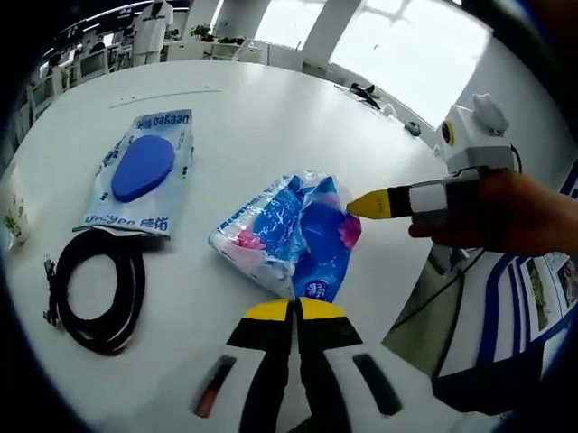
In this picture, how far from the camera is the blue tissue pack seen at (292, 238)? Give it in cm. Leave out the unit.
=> 13.9
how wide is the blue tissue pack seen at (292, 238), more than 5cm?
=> Yes.
